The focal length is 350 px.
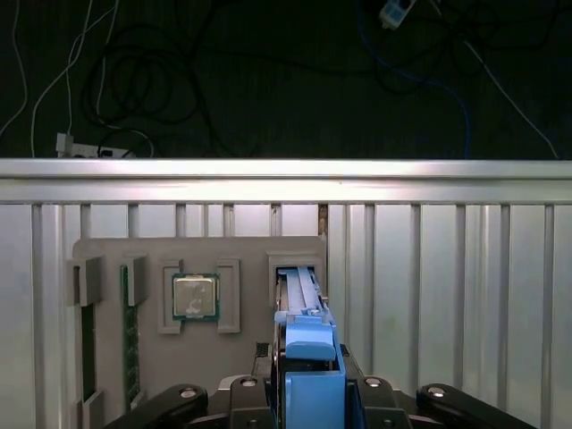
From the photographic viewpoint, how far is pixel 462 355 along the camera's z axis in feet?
1.00

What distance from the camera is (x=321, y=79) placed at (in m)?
1.10

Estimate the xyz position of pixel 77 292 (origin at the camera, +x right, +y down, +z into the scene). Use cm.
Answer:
(-15.8, 5.5, 26.4)

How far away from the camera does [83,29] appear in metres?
1.09

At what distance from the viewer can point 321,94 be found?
1104 mm

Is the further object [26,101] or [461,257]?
[26,101]

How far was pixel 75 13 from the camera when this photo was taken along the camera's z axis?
108.7 cm

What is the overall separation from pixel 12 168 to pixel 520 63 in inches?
54.05

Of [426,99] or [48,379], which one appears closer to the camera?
[48,379]

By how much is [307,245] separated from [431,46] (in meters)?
1.10

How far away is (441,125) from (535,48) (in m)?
0.40

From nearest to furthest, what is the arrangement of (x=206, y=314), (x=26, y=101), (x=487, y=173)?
(x=206, y=314), (x=487, y=173), (x=26, y=101)

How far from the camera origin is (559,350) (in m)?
0.31

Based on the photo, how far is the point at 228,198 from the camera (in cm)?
29.4

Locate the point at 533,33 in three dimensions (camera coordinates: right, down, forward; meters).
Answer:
(0.794, -0.597, 1.125)

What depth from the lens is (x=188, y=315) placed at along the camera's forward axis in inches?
10.83

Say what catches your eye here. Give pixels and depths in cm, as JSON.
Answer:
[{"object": "ribbed tabletop", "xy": [447, 286], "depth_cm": 30.2}, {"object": "disk", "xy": [308, 343], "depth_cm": 12.9}, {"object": "processor chip", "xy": [195, 298], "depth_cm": 27.4}, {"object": "grey holder", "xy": [242, 255], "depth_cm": 28.6}]

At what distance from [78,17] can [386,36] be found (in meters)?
0.96
